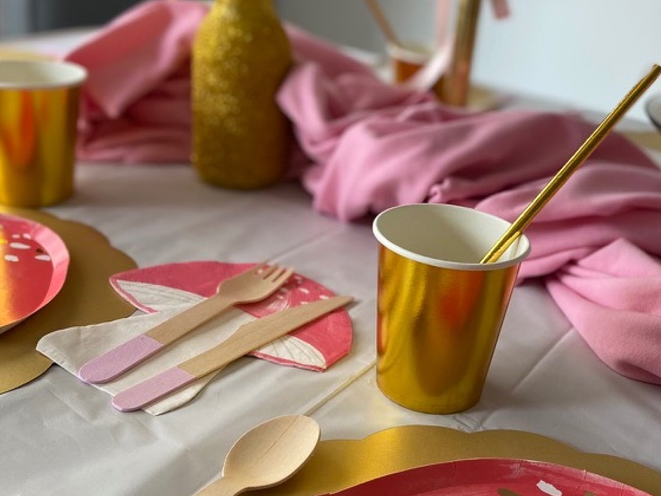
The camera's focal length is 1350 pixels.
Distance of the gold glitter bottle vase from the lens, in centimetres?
Approximately 87.4cm.
